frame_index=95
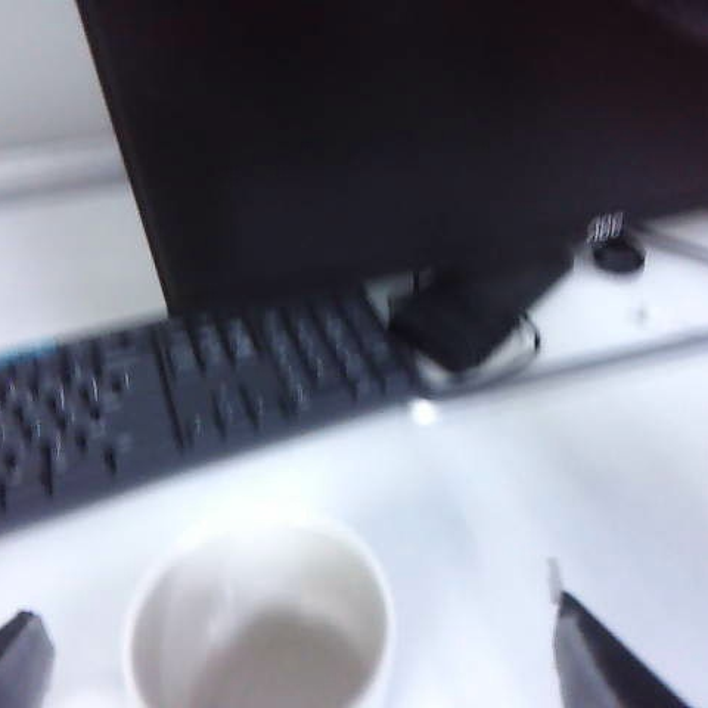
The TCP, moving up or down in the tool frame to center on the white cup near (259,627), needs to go 0.157 m down.
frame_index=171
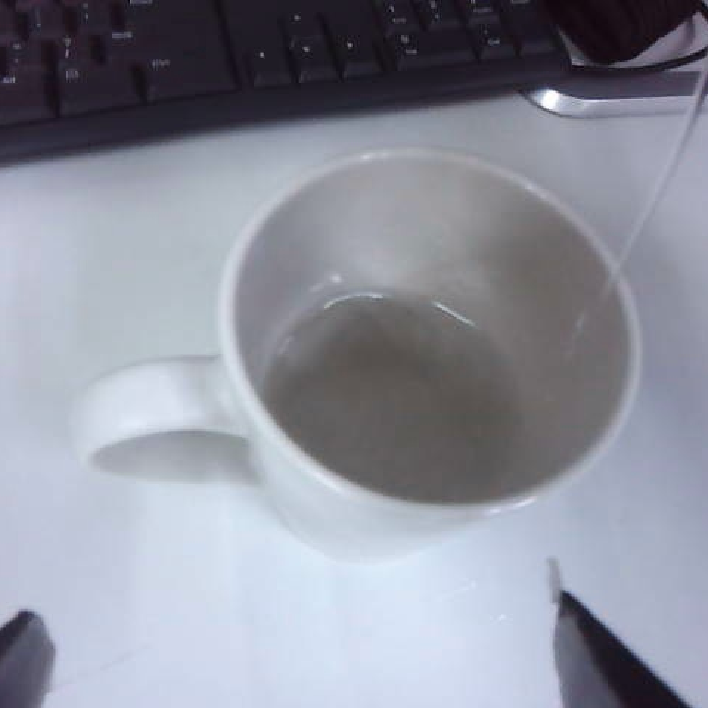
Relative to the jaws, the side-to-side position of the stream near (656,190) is 0.144 m right.
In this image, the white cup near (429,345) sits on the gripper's right.
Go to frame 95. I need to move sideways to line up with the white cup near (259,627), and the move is 0.035 m left.
